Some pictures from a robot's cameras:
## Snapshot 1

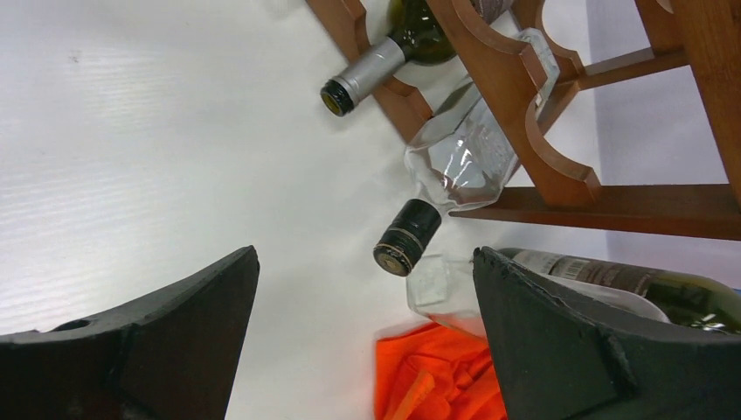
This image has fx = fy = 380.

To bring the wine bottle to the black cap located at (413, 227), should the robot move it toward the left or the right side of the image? left
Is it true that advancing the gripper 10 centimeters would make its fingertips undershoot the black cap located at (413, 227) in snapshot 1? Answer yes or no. No.
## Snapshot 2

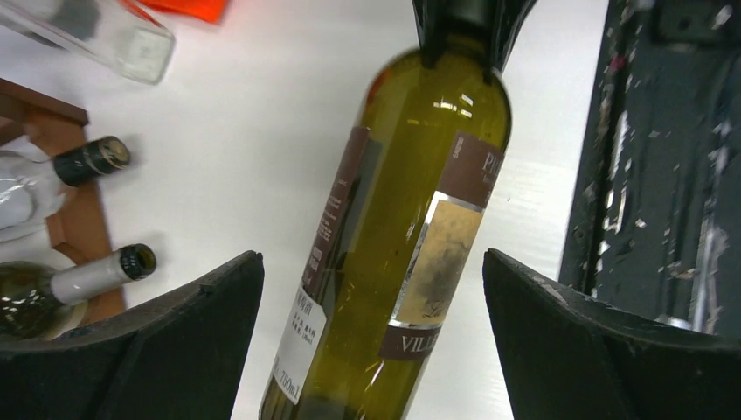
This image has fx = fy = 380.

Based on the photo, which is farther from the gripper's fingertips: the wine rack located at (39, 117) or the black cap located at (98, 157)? wine rack
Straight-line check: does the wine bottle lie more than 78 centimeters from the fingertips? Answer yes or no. No.
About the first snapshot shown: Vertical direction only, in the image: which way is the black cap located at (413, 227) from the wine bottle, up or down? up
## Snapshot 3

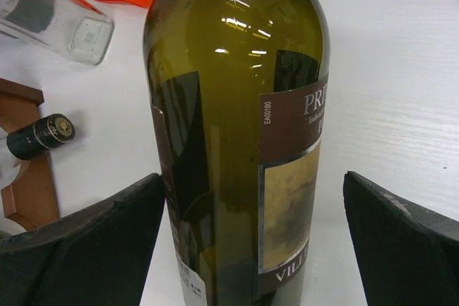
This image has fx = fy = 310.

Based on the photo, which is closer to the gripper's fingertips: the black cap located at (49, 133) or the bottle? bottle
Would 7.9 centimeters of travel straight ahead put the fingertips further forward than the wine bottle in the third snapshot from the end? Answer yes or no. Yes.
